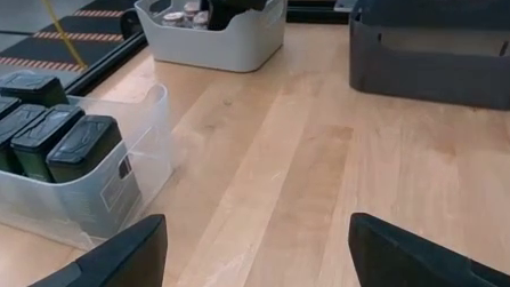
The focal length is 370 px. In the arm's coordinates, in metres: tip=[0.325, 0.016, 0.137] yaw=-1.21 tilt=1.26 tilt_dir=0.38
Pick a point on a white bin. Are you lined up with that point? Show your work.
White bin: at (244, 45)
Going straight down, the gripper lands: below the picture
Error right in the picture: about 0.016 m
Error up in the picture: about 0.391 m
Picture right, in the arm's axes = (cos(yaw), sin(yaw)) = (cos(-1.21), sin(-1.21)) = (0.353, -0.936)
Picture up, in the arm's axes = (-sin(yaw), cos(yaw)) = (0.936, 0.353)
Move = error right * picture right + error up * picture up = 0.016 * (0.353, -0.936) + 0.391 * (0.936, 0.353) = (0.372, 0.123) m
New position = tip + move = (0.325, 0.016) + (0.372, 0.123) = (0.697, 0.139) m
Length of the move = sqrt(0.372^2 + 0.123^2) = 0.392 m
Lined up (within 0.02 m)? 0.392 >= 0.02, so no
